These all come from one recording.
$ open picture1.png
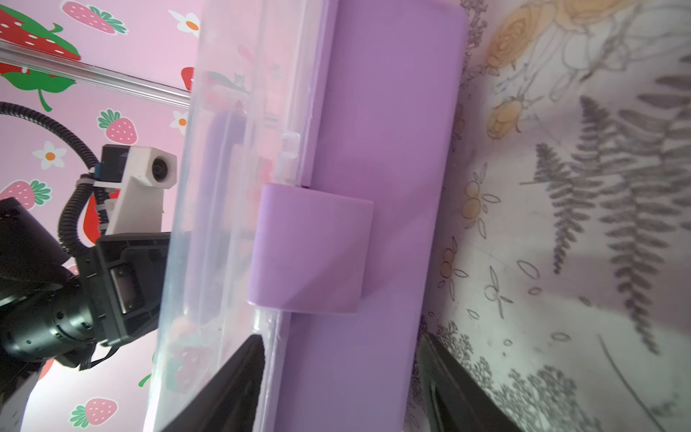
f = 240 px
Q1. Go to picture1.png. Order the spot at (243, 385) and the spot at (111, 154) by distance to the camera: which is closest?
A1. spot at (243, 385)

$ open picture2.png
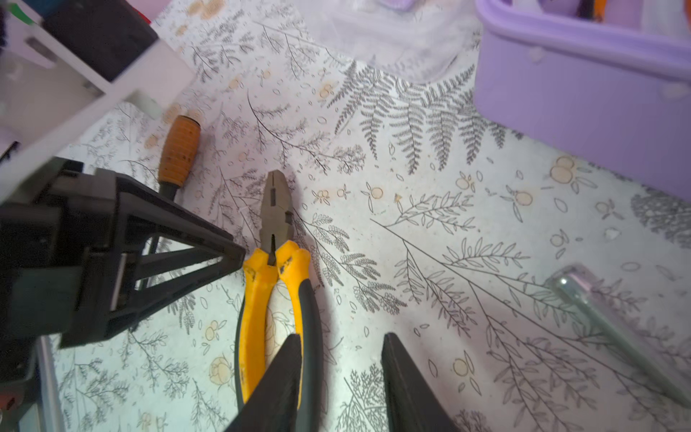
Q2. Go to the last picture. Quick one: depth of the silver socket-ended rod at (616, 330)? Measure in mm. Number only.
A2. 113

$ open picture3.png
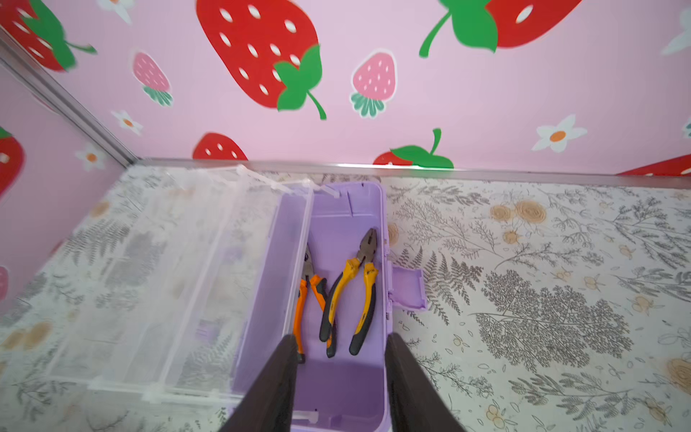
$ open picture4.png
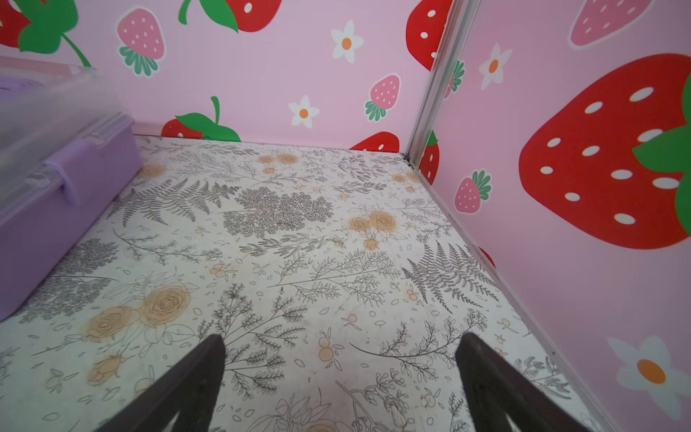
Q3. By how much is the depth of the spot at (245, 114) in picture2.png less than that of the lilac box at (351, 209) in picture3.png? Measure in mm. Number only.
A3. 148

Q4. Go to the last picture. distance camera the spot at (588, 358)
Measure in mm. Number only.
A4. 272

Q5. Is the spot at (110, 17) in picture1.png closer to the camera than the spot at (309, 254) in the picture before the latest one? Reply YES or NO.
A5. NO

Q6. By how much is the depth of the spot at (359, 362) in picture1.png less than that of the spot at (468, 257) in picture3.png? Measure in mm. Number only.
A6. 225

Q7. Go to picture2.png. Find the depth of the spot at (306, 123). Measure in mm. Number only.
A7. 216

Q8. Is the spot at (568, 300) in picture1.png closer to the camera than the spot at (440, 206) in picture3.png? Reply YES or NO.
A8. YES

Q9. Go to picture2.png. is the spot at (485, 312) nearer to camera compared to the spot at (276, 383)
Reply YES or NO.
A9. NO

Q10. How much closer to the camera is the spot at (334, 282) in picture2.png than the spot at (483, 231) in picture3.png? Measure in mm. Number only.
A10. 191

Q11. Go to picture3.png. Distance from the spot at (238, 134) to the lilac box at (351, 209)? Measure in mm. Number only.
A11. 293

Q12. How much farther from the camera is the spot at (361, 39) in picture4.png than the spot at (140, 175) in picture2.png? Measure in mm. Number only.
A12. 188

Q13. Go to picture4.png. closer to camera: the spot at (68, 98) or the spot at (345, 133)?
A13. spot at (68, 98)

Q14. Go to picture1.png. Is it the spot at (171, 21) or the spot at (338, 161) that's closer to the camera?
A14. spot at (338, 161)

